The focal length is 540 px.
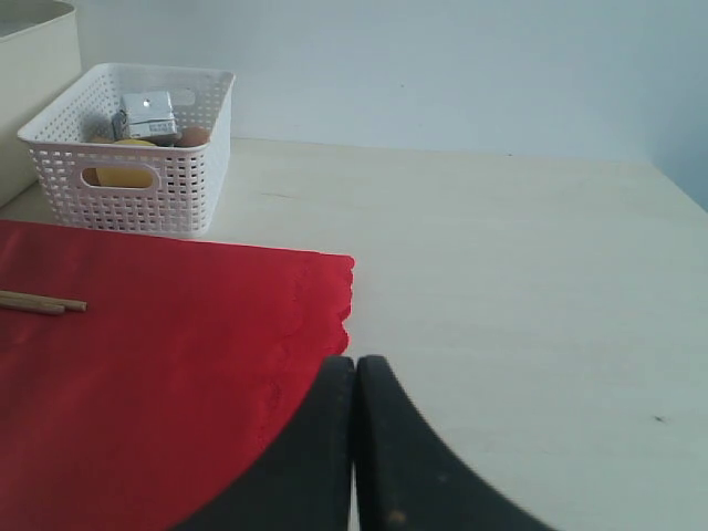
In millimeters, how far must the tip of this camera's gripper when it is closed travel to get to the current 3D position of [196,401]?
235

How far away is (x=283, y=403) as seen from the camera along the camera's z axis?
0.33 meters

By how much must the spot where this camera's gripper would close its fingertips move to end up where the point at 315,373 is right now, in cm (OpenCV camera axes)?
(-2.5, 5.0, 23.4)

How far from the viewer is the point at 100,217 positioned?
18.37 inches

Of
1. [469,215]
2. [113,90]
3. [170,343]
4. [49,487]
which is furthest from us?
[113,90]

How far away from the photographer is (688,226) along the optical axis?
575 mm

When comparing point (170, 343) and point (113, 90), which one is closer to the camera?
point (170, 343)

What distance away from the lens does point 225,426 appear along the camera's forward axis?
31.4cm

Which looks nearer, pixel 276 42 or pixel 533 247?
pixel 533 247

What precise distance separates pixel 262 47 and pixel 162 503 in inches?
19.37

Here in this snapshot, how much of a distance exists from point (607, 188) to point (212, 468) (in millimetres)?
539

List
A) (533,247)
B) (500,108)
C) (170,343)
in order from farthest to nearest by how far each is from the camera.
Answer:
(500,108) → (533,247) → (170,343)

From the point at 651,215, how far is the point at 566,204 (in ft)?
0.29

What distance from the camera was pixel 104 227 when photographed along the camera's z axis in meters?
0.47

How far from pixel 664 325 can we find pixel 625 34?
351 mm

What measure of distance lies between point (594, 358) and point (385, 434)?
1.180 feet

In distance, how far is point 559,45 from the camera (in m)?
0.62

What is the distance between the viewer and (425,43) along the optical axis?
616 mm

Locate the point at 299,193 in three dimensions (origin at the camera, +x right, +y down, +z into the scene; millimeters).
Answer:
(-55, -54, 572)

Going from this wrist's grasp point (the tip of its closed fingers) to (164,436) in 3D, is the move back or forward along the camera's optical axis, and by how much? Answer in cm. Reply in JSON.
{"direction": "forward", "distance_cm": 18.6}

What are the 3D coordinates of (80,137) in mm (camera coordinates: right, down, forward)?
(-264, -104, 535)

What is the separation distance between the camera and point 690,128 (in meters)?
0.68

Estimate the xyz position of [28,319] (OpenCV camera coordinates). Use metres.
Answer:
(-0.219, 0.051, 0.372)

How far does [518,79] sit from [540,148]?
0.324 ft

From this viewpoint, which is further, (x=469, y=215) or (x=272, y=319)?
(x=469, y=215)

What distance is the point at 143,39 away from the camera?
0.61m

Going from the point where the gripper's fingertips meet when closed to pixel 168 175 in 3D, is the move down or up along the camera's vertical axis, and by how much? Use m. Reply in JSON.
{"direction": "up", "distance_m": 0.090}
